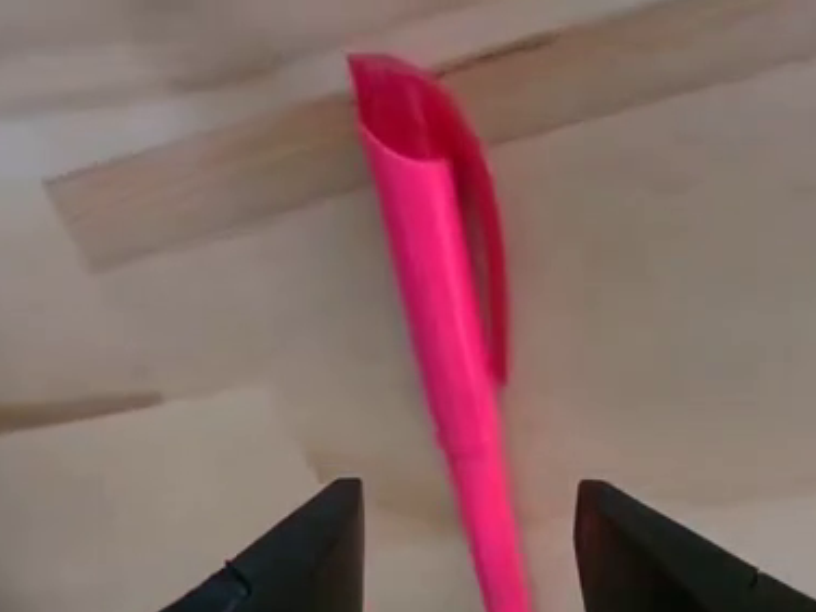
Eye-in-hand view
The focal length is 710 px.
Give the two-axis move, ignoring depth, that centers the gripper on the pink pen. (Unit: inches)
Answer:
0.4in left; 2.1in up
